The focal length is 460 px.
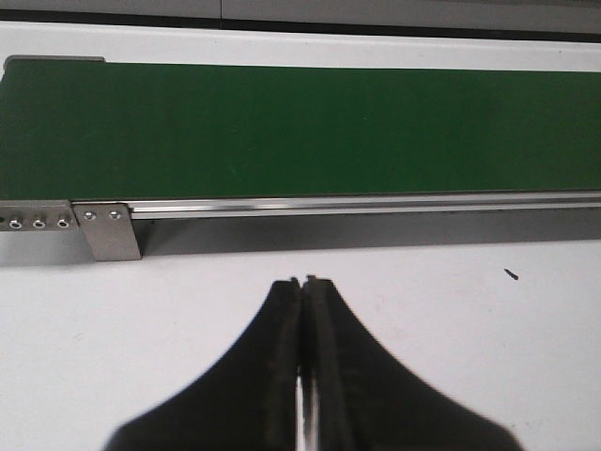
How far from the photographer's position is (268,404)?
0.06 metres

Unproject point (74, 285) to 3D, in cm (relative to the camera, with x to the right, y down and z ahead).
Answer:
(-16.6, 5.9, 34.0)

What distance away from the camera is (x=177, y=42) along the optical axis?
21.20 inches

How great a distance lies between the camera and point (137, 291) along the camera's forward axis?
34.2 cm

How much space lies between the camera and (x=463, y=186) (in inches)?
13.66

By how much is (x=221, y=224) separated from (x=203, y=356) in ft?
0.37

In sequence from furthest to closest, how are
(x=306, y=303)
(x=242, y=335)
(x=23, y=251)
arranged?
(x=23, y=251) > (x=306, y=303) > (x=242, y=335)

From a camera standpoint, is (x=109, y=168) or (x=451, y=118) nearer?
(x=109, y=168)

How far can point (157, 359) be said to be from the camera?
12.35 inches

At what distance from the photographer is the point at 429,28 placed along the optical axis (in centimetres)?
60.4

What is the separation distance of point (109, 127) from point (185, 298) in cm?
14.0

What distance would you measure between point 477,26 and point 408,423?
2.123 ft

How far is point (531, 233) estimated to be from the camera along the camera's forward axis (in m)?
0.42

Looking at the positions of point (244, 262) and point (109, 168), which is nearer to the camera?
point (109, 168)

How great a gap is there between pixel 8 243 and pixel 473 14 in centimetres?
57.4

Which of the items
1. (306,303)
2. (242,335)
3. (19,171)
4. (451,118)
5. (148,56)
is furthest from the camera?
(148,56)

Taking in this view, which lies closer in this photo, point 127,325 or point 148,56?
point 127,325

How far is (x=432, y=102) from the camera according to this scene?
0.41 metres

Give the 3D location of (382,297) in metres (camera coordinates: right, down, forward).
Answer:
(0.064, 0.073, 0.363)

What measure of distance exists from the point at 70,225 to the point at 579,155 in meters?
0.39

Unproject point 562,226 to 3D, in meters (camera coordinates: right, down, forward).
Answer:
(0.240, 0.020, 0.428)

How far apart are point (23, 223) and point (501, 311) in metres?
0.35

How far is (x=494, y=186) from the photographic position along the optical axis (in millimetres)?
349
